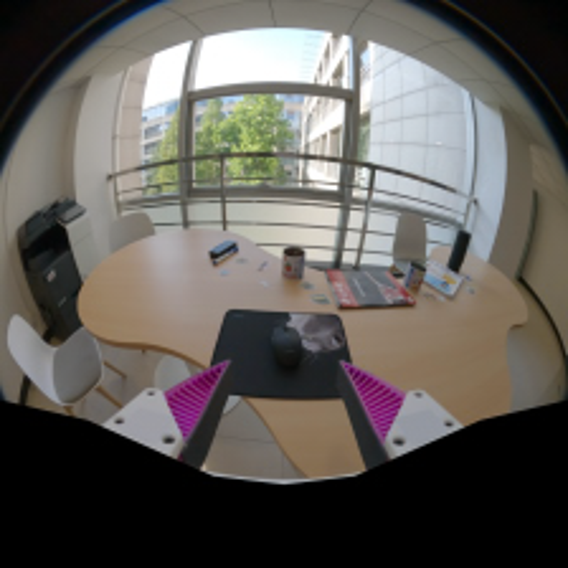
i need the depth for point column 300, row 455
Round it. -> 28 cm
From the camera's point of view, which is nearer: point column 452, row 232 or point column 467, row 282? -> point column 467, row 282
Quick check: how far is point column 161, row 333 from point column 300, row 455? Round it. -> 42 cm
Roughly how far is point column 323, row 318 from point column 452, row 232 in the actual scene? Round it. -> 244 cm
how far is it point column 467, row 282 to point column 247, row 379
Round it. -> 104 cm
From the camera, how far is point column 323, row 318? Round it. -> 57 cm
